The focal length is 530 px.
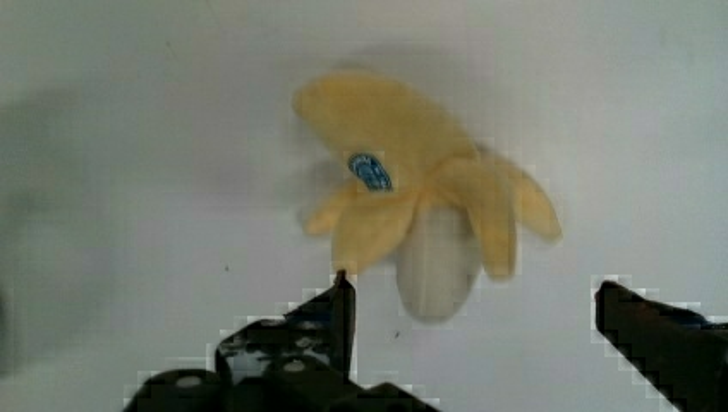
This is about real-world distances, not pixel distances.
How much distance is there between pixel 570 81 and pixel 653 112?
0.128ft

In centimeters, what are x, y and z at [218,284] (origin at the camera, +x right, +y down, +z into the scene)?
(-6.8, 3.7, 23.5)

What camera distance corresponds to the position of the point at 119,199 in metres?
0.236

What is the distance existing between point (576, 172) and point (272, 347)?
17.3 centimetres

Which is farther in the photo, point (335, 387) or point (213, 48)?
point (213, 48)

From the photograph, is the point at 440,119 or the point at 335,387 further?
the point at 440,119

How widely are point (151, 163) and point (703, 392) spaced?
0.714ft

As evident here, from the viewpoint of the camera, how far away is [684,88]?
0.787 ft

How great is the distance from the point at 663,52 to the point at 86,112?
0.262 metres

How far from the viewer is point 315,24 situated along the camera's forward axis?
238 millimetres

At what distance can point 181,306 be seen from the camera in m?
0.234

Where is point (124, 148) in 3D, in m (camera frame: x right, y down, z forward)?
(-0.110, -0.023, 0.235)

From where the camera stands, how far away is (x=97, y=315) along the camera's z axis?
0.233m

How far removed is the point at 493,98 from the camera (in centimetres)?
24.1

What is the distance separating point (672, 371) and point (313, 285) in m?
0.148

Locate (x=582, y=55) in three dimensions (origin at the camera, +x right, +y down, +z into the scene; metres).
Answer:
(0.097, -0.067, 0.243)

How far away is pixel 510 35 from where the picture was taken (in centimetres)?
24.4

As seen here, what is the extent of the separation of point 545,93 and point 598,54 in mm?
32

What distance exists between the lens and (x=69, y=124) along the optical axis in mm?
233

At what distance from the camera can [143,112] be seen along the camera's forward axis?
9.22 inches

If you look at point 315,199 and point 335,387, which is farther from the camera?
point 315,199
